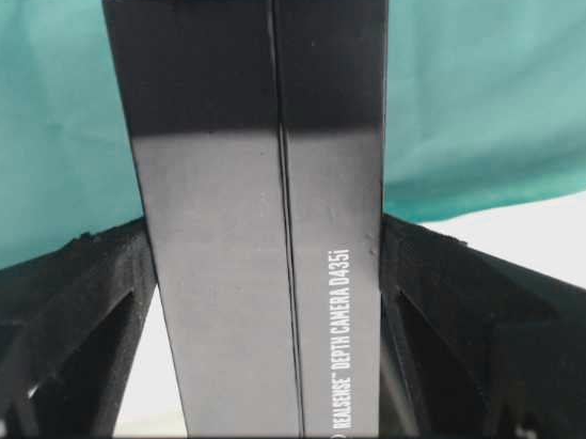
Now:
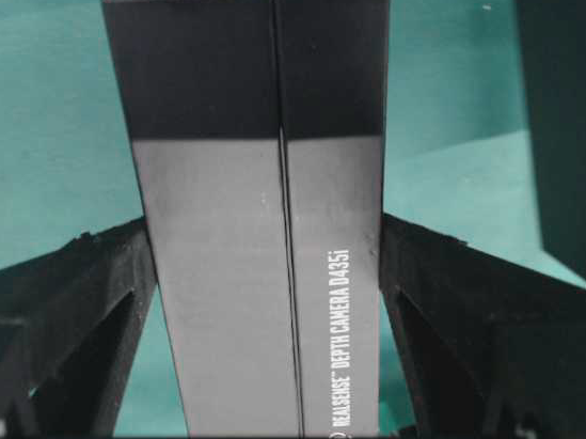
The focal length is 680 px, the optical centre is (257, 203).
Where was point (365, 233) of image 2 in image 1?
moved
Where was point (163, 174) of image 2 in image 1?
moved
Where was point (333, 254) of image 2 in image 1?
moved
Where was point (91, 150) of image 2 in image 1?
hidden
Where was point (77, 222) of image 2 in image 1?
hidden
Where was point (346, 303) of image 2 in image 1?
moved
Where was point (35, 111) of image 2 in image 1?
hidden
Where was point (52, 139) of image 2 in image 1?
hidden
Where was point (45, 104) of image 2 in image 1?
hidden
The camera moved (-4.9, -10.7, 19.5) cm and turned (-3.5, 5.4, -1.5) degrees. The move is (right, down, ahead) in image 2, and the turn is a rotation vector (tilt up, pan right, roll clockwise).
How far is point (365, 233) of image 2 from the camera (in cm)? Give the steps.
In image 1: it moved, so can't triangulate
Depth ≈ 15.3 cm
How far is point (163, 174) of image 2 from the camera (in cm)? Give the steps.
In image 1: it moved, so can't triangulate
Depth ≈ 14.4 cm
